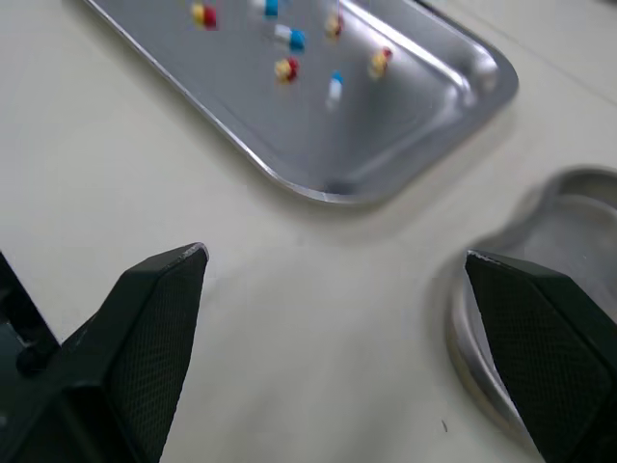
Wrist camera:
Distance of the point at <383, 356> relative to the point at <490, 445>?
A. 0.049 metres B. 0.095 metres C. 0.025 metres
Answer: A.
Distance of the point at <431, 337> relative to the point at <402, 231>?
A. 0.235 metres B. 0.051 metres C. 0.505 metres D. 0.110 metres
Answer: B.
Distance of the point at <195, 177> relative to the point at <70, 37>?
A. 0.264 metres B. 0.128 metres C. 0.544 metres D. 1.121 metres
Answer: B.
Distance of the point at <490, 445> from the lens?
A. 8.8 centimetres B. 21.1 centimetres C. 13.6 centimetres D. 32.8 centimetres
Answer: C.
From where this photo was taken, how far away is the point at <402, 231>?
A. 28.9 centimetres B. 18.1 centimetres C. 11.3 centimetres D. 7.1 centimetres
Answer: B.
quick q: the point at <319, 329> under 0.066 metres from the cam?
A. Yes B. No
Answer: B.
